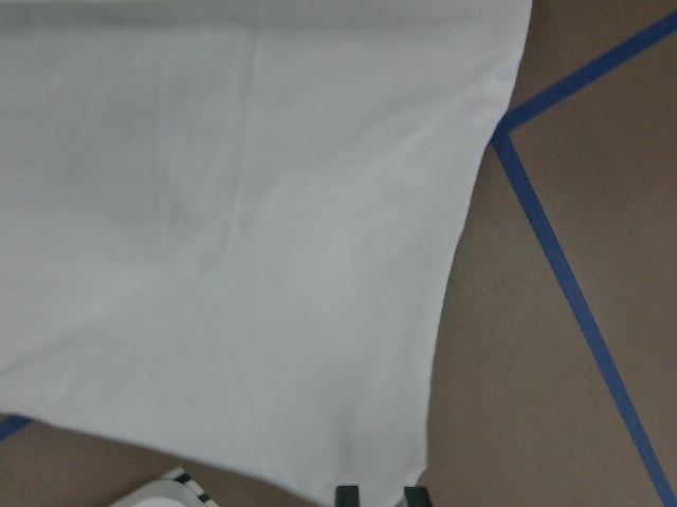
Q: Let me know the depth of the spot at pixel column 477, row 416. Give it in mm. Just the number.
A: 308
Q: How much distance separates the camera from the spot at pixel column 464, row 303 (mm)? Just the number.
A: 286
Q: i need the depth for the spot at pixel column 89, row 217
Give it in mm. Just the number.
A: 249
Q: Give the depth of the spot at pixel column 472, row 308 relative to the camera. Give it in mm. Just the number.
A: 288
Q: Depth of the spot at pixel column 619, row 160 from the viewer (mm)? Just the number.
A: 273
Q: How much distance lies between the spot at pixel column 477, row 416 and the spot at pixel column 110, row 343, point to point (mm)? Just the number.
A: 223
Q: Between the spot at pixel column 464, row 303 and the spot at pixel column 89, row 217, how far is it (mm)? Just the number.
A: 210
